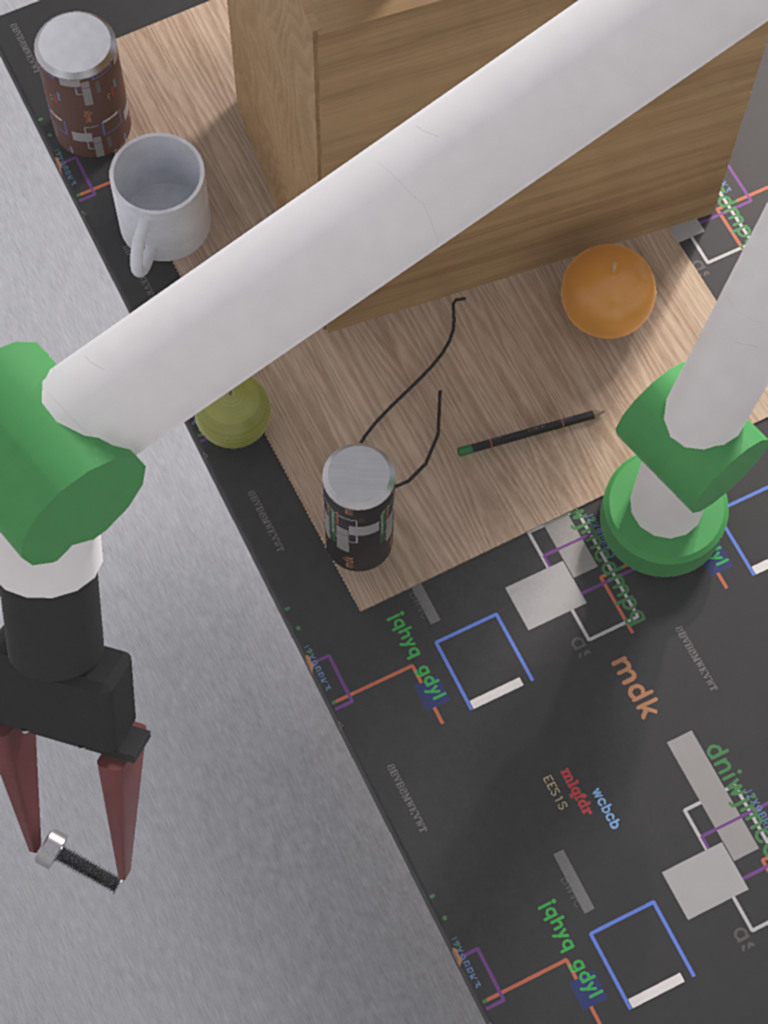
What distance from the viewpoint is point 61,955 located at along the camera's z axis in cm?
223.4

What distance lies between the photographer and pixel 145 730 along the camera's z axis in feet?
3.549

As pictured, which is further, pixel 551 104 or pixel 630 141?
pixel 630 141

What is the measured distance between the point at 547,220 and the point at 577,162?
78mm

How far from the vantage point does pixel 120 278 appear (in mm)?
1651

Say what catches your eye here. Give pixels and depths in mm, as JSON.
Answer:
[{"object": "can", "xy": [358, 506], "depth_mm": 1429}, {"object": "pencil", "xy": [527, 432], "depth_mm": 1590}]

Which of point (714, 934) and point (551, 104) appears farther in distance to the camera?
point (714, 934)

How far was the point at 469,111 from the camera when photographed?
906 mm

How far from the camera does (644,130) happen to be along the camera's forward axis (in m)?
1.511

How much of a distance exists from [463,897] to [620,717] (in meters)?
0.184

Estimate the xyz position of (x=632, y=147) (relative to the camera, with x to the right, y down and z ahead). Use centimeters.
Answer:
(19.2, -28.1, 152.8)

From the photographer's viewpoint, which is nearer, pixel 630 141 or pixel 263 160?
pixel 630 141

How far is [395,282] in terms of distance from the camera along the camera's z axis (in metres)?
1.593

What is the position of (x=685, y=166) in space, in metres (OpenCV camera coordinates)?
(0.241, -0.277, 1.586)

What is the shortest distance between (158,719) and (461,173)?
152.0cm

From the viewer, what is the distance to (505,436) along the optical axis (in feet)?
5.211

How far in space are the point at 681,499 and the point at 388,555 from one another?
0.253 m

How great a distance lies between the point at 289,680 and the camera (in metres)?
2.362
